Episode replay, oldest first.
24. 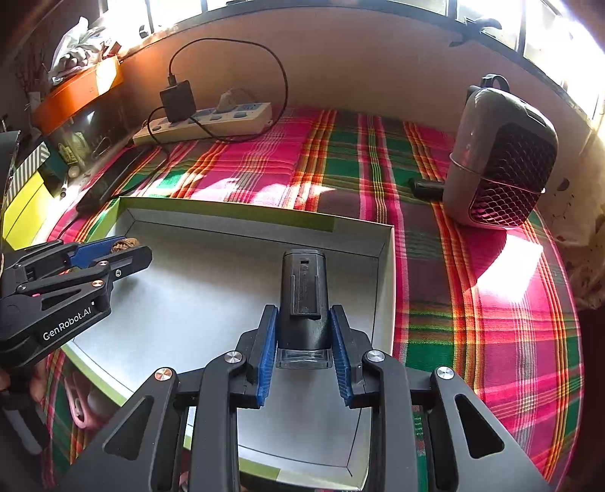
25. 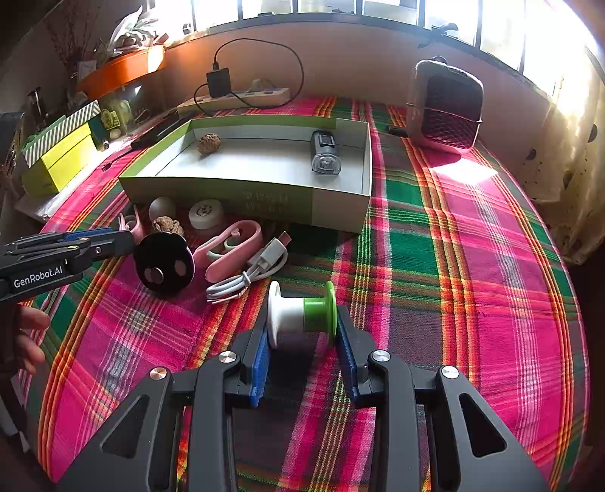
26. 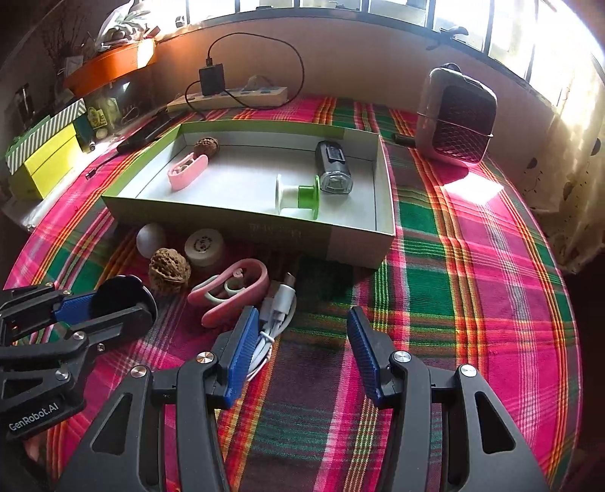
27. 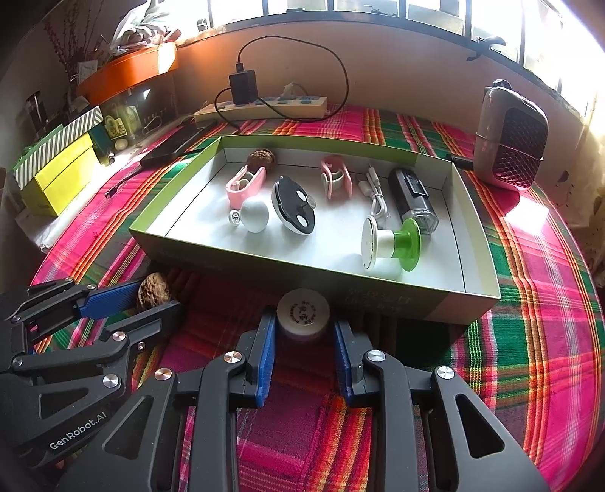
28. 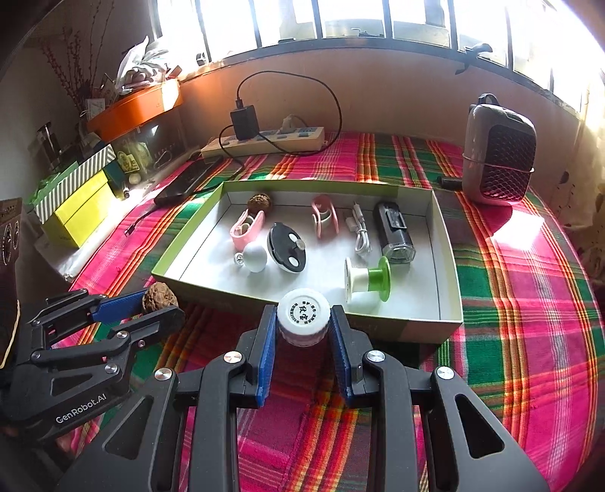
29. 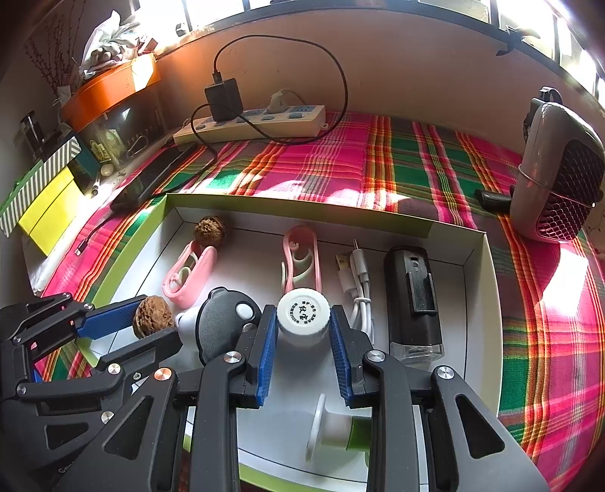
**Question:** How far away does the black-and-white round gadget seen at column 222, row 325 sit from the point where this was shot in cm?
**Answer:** The camera is 10.8 cm from the black-and-white round gadget seen at column 222, row 325.

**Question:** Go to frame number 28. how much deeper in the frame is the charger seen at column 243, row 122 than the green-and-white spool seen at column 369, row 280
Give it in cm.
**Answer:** 23.7 cm.

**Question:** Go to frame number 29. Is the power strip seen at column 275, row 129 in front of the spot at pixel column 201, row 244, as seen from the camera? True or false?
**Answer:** False.

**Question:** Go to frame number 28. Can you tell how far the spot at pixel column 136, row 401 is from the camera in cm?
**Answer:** Around 4.9 cm.

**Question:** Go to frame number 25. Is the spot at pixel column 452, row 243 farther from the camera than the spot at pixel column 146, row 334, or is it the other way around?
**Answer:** Probably the spot at pixel column 452, row 243.

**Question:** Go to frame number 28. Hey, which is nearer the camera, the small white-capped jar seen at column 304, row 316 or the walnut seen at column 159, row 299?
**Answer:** The small white-capped jar is nearer the lens.

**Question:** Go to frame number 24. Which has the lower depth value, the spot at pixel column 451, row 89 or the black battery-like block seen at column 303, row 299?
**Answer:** The nearer one is the black battery-like block seen at column 303, row 299.

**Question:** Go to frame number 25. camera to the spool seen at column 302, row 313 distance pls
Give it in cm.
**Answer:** Its depth is about 9.9 cm.

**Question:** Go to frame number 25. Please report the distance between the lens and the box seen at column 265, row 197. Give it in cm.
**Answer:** The box seen at column 265, row 197 sits about 16.1 cm away.

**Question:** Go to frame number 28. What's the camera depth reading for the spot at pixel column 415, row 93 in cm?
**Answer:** Roughly 34.2 cm.

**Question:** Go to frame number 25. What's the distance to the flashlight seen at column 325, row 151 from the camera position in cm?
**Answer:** Looks like 20.3 cm.

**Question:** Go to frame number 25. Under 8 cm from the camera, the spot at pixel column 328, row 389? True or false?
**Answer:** False.

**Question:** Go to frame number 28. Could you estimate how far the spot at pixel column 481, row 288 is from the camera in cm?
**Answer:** It's 15.9 cm away.

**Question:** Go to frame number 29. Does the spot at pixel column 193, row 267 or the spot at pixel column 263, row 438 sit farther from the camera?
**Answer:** the spot at pixel column 193, row 267

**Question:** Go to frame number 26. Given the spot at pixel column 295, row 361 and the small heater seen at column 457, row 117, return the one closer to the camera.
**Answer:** The closer one is the spot at pixel column 295, row 361.

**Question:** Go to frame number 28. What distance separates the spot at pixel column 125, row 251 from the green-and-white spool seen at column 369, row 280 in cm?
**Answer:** Around 31.6 cm.

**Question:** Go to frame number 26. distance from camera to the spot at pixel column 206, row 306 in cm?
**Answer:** Around 12.2 cm.

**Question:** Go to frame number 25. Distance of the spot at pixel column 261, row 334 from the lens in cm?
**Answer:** Estimated at 9.2 cm.

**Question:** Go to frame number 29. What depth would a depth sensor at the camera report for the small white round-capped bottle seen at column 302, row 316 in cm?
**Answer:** It's about 11.1 cm away.

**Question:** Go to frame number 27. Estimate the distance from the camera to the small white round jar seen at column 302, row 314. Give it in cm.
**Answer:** Its depth is about 11.1 cm.

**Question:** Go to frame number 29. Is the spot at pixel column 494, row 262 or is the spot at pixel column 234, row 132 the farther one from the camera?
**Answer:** I think the spot at pixel column 234, row 132.

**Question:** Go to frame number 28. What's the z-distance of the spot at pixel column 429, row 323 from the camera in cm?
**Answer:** Looks like 11.4 cm.

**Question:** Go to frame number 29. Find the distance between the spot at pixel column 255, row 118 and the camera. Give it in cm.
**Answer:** That's 29.3 cm.

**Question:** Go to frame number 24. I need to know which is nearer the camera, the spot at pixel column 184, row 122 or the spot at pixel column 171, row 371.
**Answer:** That's the spot at pixel column 171, row 371.

